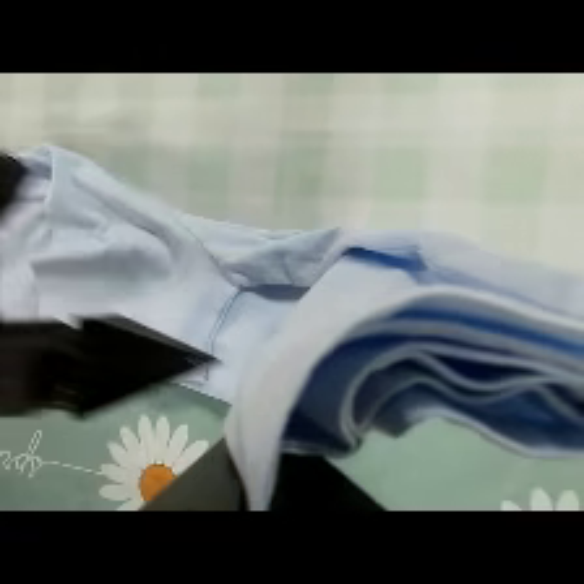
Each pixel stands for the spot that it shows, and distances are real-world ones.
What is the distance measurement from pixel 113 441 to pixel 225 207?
228 millimetres

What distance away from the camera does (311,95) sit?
0.473 meters

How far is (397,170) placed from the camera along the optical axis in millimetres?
449

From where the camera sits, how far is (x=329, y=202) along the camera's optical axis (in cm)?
46.7

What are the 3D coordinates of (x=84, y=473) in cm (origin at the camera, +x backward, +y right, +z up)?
(-54.0, -15.3, -13.5)

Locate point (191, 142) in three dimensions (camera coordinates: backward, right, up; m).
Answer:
(-0.509, -0.053, 0.156)

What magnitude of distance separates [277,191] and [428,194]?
0.387 ft

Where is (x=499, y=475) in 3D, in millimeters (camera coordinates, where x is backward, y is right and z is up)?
(-421, 173, -106)

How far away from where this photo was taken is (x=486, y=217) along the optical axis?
42.6 cm

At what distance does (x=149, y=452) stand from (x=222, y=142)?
0.271 m

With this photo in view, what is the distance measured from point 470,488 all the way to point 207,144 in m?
0.340

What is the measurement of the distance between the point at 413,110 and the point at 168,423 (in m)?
0.316

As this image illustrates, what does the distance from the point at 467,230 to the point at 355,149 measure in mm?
105

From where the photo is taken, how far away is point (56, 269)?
0.512m

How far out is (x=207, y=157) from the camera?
50.4 centimetres

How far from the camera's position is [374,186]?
455mm

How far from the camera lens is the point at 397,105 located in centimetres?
45.0

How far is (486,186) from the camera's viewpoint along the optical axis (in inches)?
16.78
